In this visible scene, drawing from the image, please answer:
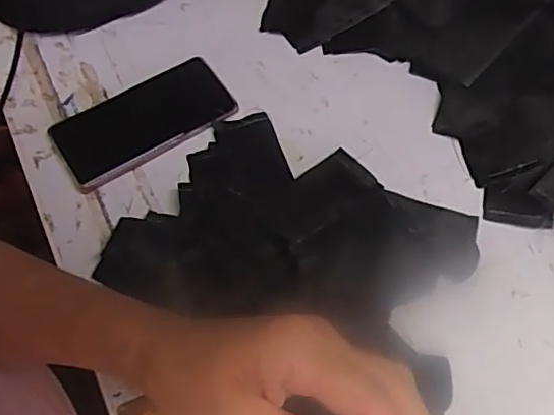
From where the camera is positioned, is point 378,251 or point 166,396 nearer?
point 166,396

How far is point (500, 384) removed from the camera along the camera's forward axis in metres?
0.448

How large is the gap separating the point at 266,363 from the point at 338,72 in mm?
412

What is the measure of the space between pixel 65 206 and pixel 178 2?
25.7 centimetres

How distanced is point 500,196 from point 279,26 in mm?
270

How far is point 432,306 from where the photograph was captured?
0.459 meters

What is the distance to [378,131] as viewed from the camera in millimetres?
551

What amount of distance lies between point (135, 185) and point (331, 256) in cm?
18.6

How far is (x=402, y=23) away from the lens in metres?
0.583

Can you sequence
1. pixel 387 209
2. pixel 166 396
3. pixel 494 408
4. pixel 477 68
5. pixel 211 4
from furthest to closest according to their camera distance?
pixel 211 4 → pixel 477 68 → pixel 387 209 → pixel 494 408 → pixel 166 396

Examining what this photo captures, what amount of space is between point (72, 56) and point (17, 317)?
361mm

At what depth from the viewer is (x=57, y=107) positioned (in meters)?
0.544

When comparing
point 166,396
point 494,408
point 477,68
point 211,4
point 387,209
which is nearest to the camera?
point 166,396

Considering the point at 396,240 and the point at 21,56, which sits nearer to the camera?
the point at 396,240

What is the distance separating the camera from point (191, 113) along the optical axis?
534mm

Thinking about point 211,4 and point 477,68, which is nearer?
point 477,68

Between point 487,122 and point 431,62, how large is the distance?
0.079 metres

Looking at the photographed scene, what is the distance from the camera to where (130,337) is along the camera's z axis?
0.253 metres

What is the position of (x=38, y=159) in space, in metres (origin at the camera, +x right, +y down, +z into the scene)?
(-0.215, -0.044, 0.514)

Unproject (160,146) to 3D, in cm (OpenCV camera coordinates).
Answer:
(-10.5, -5.4, 51.9)

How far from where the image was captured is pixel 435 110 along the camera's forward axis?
1.839 ft

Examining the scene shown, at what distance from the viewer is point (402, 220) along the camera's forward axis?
19.12 inches

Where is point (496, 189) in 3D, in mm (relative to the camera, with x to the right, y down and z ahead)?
(189, -15, 515)
